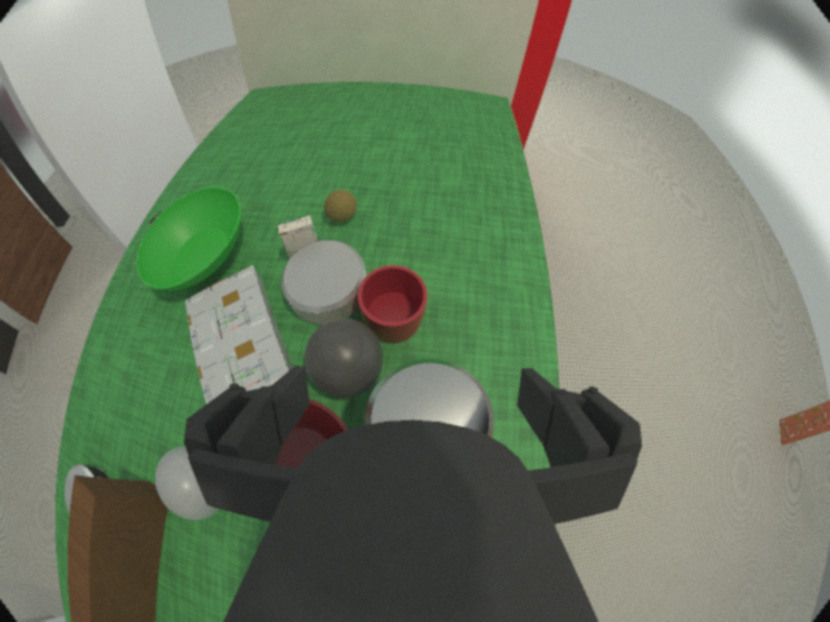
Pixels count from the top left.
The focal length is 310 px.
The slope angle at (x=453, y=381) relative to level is 0°.
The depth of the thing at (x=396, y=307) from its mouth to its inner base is 4 cm.
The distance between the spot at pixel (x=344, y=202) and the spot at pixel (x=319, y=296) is 12 cm.
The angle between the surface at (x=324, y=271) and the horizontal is 0°.
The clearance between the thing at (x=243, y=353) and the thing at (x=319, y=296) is 2 cm.
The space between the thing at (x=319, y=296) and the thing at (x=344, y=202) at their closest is 4 cm.
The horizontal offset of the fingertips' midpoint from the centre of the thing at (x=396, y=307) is 10 cm.
